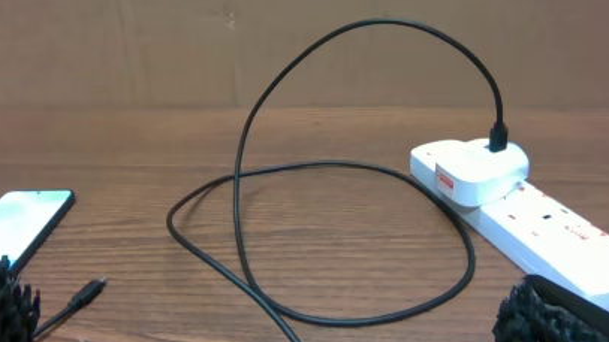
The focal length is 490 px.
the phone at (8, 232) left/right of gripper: left
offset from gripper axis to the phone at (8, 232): 9.4in to the left, 7.7in down
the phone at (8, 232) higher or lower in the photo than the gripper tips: higher
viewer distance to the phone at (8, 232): 16.7in
